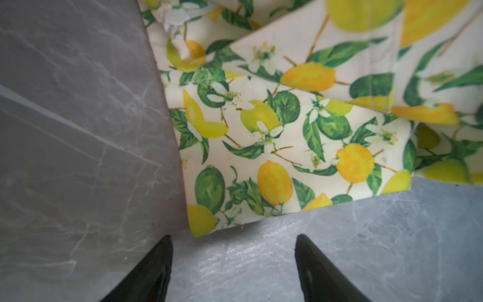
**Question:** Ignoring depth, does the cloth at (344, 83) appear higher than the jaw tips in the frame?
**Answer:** yes

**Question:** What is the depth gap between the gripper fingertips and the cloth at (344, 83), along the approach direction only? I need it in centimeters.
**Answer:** about 2.0 centimeters

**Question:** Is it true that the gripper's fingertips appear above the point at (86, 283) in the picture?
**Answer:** yes

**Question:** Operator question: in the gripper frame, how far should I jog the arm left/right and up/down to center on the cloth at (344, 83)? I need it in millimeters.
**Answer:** 50 millimeters to the right, then 78 millimeters up

